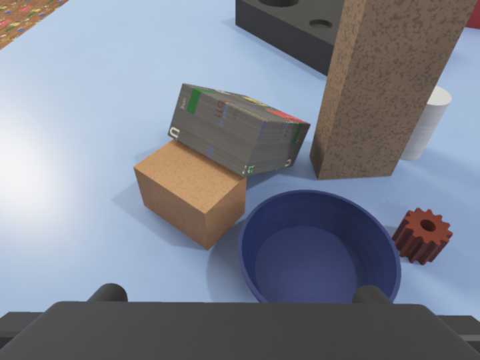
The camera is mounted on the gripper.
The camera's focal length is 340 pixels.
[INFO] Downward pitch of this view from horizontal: 46°
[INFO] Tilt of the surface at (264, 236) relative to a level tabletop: 63°
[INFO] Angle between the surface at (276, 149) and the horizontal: 90°
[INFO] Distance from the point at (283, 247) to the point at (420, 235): 8 centimetres
